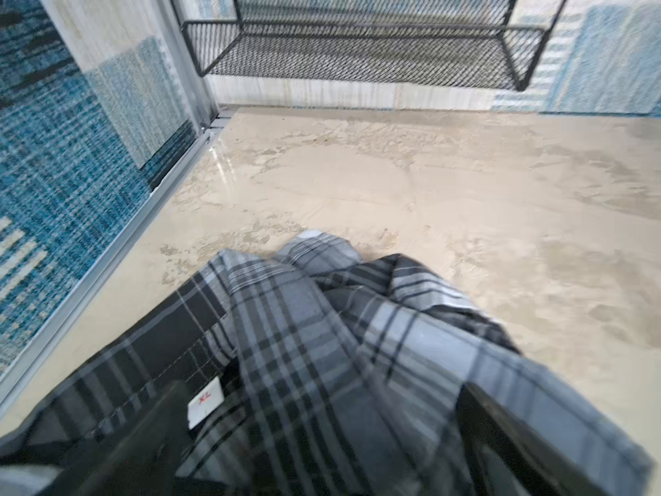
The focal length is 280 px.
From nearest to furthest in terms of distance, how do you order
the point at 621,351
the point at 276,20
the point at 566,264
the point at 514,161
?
the point at 621,351
the point at 566,264
the point at 514,161
the point at 276,20

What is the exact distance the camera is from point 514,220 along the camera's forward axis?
0.843ft

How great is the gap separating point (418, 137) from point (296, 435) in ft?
1.094

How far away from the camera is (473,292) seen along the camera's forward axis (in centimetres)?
21.3

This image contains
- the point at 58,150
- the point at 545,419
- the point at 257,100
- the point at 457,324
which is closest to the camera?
the point at 545,419

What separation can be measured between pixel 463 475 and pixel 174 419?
4.37 inches

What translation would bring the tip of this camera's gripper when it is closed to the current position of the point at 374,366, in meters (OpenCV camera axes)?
(0.025, 0.004, 0.040)

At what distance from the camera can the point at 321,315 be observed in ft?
0.455

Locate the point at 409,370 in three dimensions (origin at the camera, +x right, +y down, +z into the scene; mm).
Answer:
(36, 52, 130)

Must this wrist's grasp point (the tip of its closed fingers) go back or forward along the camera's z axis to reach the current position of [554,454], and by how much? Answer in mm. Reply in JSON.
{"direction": "back", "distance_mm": 26}

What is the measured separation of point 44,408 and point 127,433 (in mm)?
102

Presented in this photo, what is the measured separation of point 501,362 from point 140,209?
403 millimetres

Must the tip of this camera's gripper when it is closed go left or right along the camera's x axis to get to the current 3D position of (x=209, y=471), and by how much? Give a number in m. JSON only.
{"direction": "left", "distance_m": 0.049}

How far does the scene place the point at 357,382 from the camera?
0.404 ft

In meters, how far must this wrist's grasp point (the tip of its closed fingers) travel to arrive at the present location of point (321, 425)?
0.027

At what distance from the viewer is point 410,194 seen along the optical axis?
284 millimetres

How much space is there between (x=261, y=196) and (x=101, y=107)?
0.665ft

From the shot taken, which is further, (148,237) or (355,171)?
(355,171)

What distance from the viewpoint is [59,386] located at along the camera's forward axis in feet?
0.418

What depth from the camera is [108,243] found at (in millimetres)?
318

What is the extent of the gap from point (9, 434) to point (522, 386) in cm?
22.3

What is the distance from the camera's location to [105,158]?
30.5cm

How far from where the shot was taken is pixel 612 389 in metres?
0.172

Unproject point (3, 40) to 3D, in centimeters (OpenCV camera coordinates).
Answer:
(-26.4, -15.6, 20.7)

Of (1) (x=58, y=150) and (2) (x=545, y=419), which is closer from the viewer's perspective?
(2) (x=545, y=419)

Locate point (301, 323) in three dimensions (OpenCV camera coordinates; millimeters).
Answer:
(-15, 35, 137)
